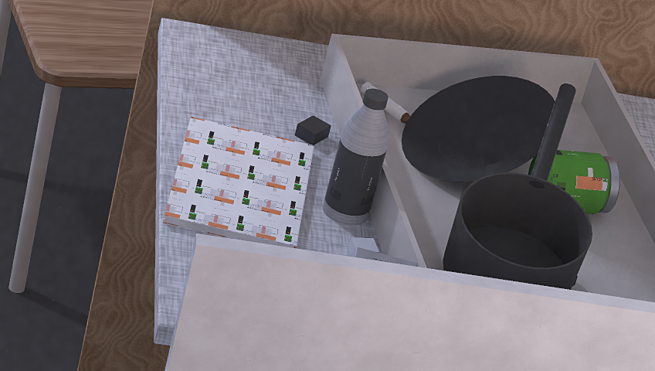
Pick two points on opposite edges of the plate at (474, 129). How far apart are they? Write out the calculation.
True size ≈ 20.8 cm
Opposite edges: (403, 148), (551, 109)
Apparent size = sqrt((551 - 403)^2 + (148 - 109)^2) = 153 px
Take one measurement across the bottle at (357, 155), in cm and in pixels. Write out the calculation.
True size ≈ 6.0 cm
Opposite edges: (337, 150), (382, 162)
Apparent size = sqrt((382 - 337)^2 + (162 - 150)^2) = 47 px
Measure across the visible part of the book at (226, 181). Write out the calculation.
True size ≈ 16.7 cm
Opposite edges: (177, 170), (304, 199)
Apparent size = sqrt((304 - 177)^2 + (199 - 170)^2) = 130 px
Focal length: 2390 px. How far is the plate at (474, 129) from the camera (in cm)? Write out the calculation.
Distance = focal length * true size / apparent size = 2390 * 20.8 / 153 = 324.9 cm
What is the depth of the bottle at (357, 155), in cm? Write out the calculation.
Distance = focal length * true size / apparent size = 2390 * 6.0 / 47 = 305.1 cm
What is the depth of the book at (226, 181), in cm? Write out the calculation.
Distance = focal length * true size / apparent size = 2390 * 16.7 / 130 = 307.0 cm
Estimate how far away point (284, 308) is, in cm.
249.2
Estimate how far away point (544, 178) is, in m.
3.02
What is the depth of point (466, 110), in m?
3.29
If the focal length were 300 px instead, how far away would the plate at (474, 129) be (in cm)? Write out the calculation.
Distance = focal length * true size / apparent size = 300 * 20.8 / 153 = 40.8 cm
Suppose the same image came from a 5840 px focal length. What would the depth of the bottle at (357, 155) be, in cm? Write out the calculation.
Distance = focal length * true size / apparent size = 5840 * 6.0 / 47 = 745.5 cm
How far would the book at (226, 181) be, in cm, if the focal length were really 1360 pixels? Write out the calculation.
Distance = focal length * true size / apparent size = 1360 * 16.7 / 130 = 174.7 cm
